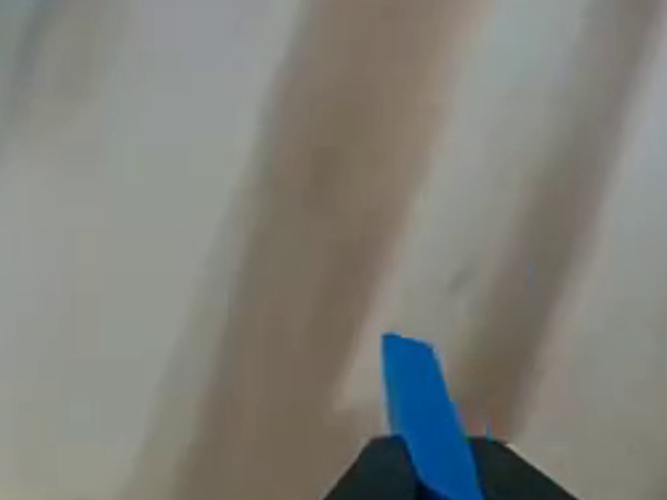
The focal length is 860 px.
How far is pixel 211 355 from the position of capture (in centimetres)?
22.2

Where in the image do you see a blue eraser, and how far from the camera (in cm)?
(423, 440), 10.0 cm

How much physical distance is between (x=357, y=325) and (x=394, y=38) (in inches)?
2.97

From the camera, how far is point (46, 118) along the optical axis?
0.238 meters

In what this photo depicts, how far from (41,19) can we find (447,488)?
0.199m

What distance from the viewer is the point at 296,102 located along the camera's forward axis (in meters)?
0.230

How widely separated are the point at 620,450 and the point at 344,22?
13.0 centimetres

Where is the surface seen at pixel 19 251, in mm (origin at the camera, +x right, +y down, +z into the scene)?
(-83, 1, 233)

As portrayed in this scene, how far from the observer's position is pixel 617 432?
0.206 meters

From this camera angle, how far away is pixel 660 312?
0.209 meters

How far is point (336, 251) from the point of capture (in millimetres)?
222

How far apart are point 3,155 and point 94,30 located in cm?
4.2

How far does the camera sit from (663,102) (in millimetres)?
218

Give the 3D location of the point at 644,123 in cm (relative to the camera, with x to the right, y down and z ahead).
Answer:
(7.8, -3.1, 21.8)

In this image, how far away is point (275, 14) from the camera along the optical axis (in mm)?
235

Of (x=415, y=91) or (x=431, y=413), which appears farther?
(x=415, y=91)

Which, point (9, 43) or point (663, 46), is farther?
point (9, 43)

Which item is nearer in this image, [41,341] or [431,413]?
[431,413]
